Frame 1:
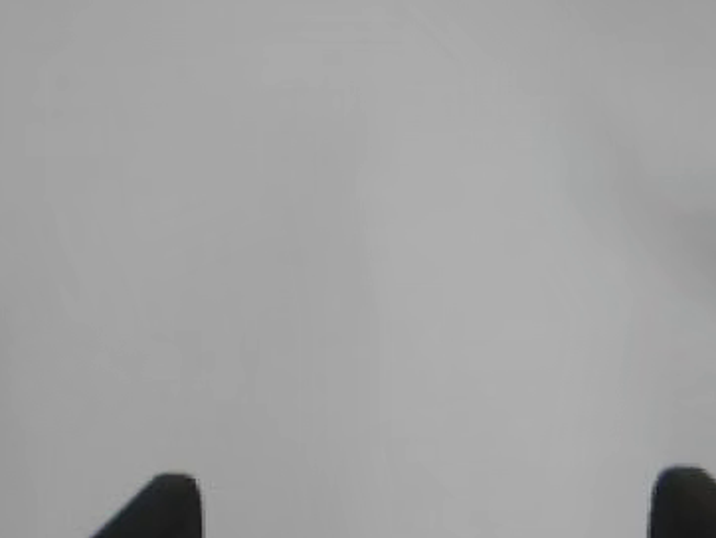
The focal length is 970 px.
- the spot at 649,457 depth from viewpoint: 16in
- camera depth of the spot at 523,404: 17in
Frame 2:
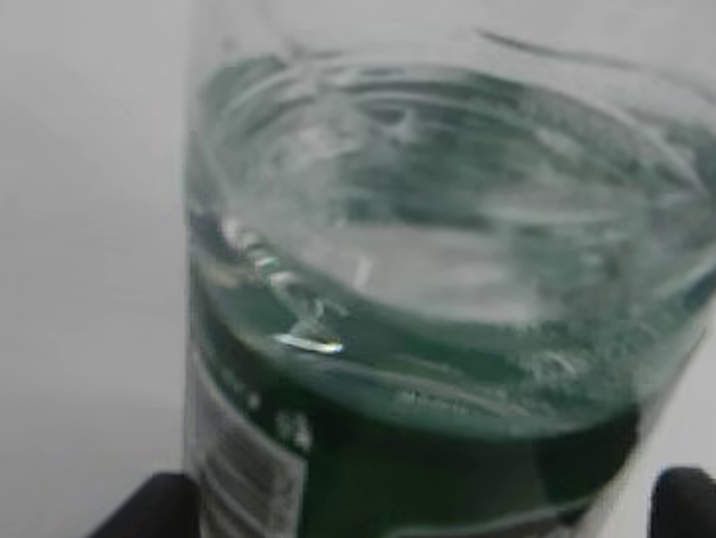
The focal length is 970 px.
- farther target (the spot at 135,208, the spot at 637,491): the spot at 135,208
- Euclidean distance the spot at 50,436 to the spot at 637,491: 4in
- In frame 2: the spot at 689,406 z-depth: 8in
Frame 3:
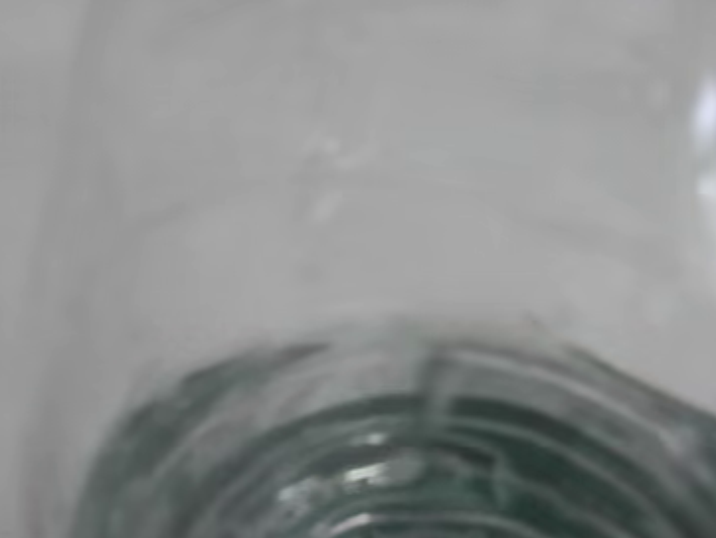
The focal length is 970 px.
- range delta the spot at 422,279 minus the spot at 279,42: -5in
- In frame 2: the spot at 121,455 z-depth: 7in
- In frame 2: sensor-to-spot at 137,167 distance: 9in
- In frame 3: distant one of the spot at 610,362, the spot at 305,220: the spot at 305,220
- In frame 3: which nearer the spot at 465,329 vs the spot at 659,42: the spot at 465,329
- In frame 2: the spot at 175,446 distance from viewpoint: 7in
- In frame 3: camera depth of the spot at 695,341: 10in
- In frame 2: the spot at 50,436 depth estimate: 7in
